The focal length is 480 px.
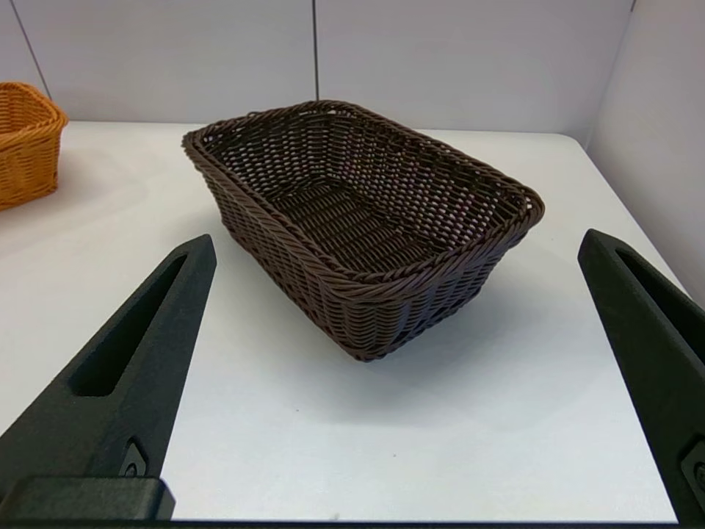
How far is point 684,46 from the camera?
1.496 ft

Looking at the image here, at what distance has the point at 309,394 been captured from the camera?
30.1cm

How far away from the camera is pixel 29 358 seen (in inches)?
12.82

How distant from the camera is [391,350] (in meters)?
0.316

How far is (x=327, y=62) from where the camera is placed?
601 mm

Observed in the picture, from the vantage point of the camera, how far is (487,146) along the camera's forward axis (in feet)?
1.959

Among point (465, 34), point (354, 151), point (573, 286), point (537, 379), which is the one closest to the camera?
point (537, 379)

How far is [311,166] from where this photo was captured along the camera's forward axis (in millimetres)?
499

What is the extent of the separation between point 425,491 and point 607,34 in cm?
56.8

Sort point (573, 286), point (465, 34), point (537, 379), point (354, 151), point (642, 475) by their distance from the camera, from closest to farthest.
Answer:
point (642, 475) → point (537, 379) → point (573, 286) → point (354, 151) → point (465, 34)

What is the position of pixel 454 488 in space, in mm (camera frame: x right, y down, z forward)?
(55, 120, 252)

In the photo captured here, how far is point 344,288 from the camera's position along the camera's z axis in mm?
260

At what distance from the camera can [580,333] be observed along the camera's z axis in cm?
34.2

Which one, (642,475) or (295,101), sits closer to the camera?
(642,475)

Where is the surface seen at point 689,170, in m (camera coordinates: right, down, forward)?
(0.317, -0.089, 0.443)

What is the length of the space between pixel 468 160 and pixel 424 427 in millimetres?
205

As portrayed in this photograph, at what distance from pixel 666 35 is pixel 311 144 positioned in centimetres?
38.1

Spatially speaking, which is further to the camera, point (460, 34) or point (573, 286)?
point (460, 34)

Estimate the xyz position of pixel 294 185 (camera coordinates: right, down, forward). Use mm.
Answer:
(-59, -81, 490)

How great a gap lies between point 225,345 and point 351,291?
0.124 metres

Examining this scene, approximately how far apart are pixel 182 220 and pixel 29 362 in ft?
0.611

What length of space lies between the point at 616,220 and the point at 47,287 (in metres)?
0.517

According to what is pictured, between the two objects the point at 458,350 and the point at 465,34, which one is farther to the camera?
the point at 465,34
